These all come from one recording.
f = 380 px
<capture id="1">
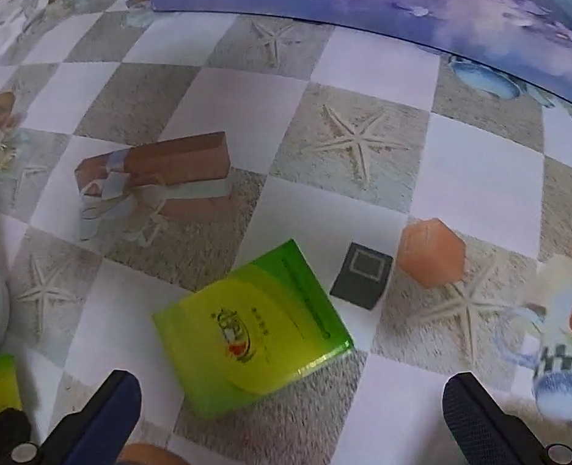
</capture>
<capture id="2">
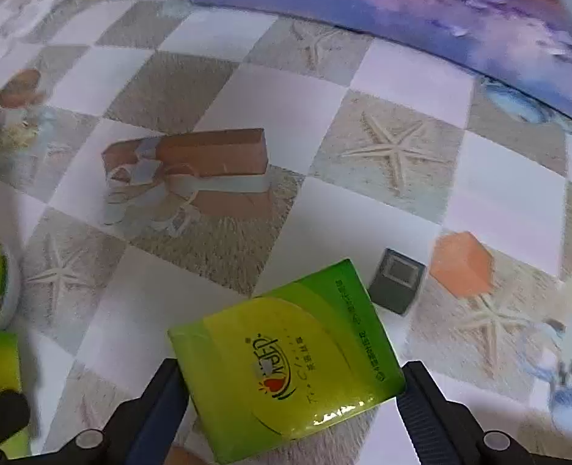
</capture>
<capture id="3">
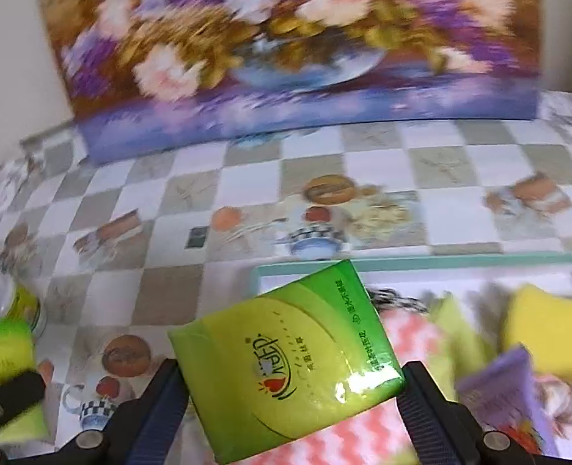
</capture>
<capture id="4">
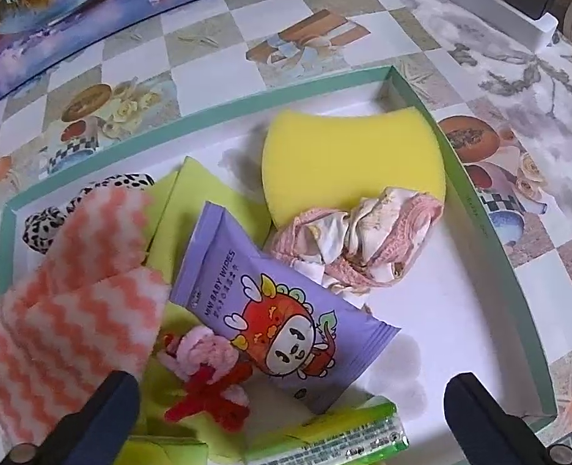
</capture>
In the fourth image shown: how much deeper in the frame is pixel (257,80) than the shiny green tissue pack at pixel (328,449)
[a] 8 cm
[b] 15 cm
[b] 15 cm
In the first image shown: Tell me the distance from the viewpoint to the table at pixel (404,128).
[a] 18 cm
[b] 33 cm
[a] 18 cm
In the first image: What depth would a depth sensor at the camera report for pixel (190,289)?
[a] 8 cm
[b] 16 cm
[b] 16 cm
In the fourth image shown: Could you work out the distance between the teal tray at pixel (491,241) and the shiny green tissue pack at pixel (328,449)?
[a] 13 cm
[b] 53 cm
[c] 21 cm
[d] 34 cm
[a] 13 cm
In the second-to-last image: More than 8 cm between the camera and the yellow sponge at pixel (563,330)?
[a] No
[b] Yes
[b] Yes
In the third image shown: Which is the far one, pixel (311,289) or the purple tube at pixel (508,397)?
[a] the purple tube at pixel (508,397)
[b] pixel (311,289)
[a] the purple tube at pixel (508,397)
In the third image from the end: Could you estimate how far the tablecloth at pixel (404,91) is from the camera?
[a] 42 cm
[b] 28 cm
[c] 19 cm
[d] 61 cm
[c] 19 cm
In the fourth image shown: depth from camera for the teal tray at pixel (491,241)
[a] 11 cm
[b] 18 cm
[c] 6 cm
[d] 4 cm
[b] 18 cm
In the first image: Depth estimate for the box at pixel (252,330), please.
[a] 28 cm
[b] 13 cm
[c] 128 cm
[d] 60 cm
[b] 13 cm
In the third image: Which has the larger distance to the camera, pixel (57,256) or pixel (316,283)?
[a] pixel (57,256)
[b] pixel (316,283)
[a] pixel (57,256)
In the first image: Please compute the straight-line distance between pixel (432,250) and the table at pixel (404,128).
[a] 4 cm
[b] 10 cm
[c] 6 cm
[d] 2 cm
[c] 6 cm
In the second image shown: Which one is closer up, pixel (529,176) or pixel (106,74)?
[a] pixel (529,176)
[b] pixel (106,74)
[a] pixel (529,176)
